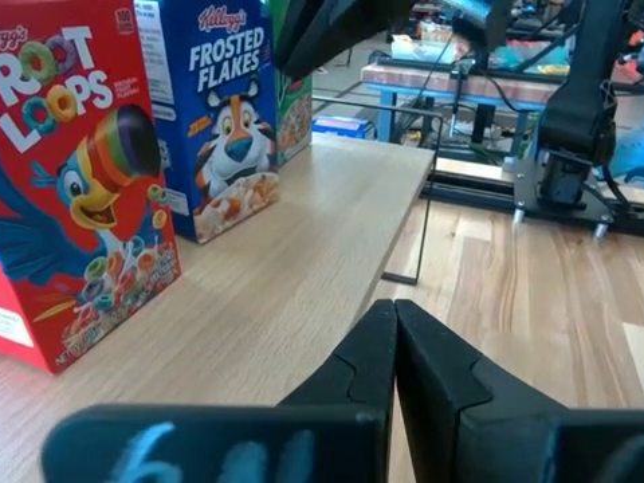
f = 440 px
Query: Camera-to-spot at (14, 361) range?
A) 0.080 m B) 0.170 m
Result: B)
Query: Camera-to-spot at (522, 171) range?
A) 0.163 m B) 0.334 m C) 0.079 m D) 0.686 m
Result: D)
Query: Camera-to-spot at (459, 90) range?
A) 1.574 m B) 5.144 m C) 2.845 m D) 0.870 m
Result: A)
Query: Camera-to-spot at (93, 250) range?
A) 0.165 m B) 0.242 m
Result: A)
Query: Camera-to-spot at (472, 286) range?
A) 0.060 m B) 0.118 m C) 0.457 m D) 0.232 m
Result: C)
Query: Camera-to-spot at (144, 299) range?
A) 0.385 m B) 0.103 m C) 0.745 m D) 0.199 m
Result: D)
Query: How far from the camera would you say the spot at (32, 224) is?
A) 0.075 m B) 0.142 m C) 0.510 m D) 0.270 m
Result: B)
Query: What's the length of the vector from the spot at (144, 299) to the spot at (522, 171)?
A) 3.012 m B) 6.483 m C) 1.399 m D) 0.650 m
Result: D)
